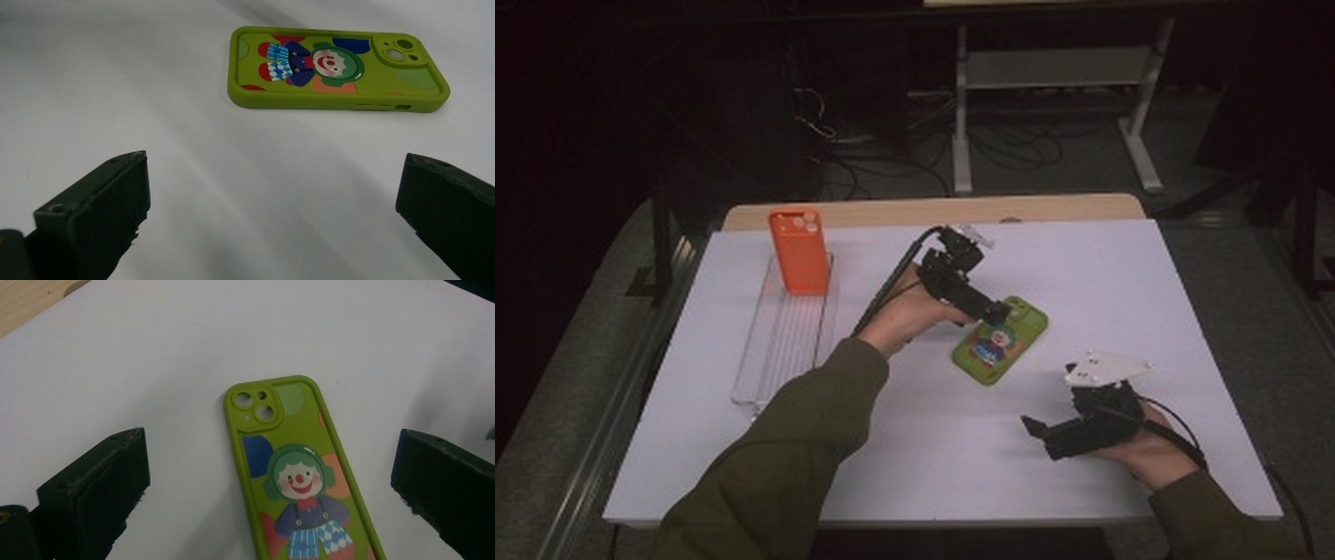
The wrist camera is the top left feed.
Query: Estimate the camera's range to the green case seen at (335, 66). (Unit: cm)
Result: 18 centimeters
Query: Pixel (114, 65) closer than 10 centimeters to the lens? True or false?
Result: False
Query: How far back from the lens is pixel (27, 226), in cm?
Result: 12 centimeters
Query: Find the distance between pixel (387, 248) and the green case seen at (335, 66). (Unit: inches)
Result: 5 inches
